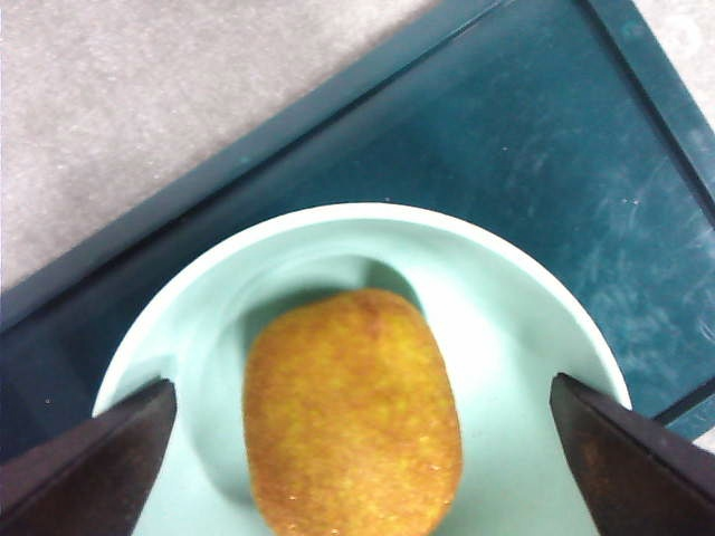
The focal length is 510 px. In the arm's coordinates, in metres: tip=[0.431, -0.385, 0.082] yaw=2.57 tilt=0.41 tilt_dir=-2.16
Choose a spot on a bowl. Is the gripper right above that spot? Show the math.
Bowl: pixel (503, 302)
Going straight down, the gripper lands at: (370, 389)
Offset right in the picture ≈ 0.039 m
Offset up in the picture ≈ 0.020 m
Picture right, in the arm's axes = (cos(yaw), sin(yaw)) = (cos(2.57), sin(2.57)) = (-0.841, 0.541)
Picture up, in the arm's axes = (-sin(yaw), cos(yaw)) = (-0.541, -0.841)
Move = offset right × picture right + offset up × picture up = 0.039 × (-0.841, 0.541) + 0.020 × (-0.541, -0.841) = (-0.044, 0.004) m
New position = tip + move = (0.431, -0.385) + (-0.044, 0.004) = (0.387, -0.381) m
Distance to move = √((-0.044)² + 0.004²) = 0.044 m
Lined up (within 0.02 m)? 0.044 ≥ 0.02, so no
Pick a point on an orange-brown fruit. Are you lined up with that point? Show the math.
Orange-brown fruit: pixel (351, 419)
Going straight down, the gripper lands at: (370, 389)
Offset right in the picture ≈ -0.005 m
Offset up in the picture ≈ -0.007 m
Picture right, in the arm's axes = (cos(yaw), sin(yaw)) = (cos(2.57), sin(2.57)) = (-0.841, 0.541)
Picture up, in the arm's axes = (-sin(yaw), cos(yaw)) = (-0.541, -0.841)
Move = offset right × picture right + offset up × picture up = -0.005 × (-0.841, 0.541) + (-0.007) × (-0.541, -0.841) = (0.008, 0.003) m
New position = tip + move = (0.431, -0.385) + (0.008, 0.003) = (0.439, -0.382) m
Distance to move = √(0.008² + 0.003²) = 0.009 m
Lined up (within 0.02 m)? 0.009 < 0.02, so yes
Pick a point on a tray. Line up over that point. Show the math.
Tray: pixel (537, 145)
Going straight down, the gripper lands at: (370, 389)
Offset right in the picture ≈ 0.058 m
Offset up in the picture ≈ 0.073 m
Picture right, in the arm's axes = (cos(yaw), sin(yaw)) = (cos(2.57), sin(2.57)) = (-0.841, 0.541)
Picture up, in the arm's axes = (-sin(yaw), cos(yaw)) = (-0.541, -0.841)
Move = offset right × picture right + offset up × picture up = 0.058 × (-0.841, 0.541) + 0.073 × (-0.541, -0.841) = (-0.088, -0.030) m
New position = tip + move = (0.431, -0.385) + (-0.088, -0.030) = (0.343, -0.415) m
Distance to move = √((-0.088)² + (-0.030)²) = 0.093 m
Already lined up (within 0.02 m)? 0.093 ≥ 0.02, so no
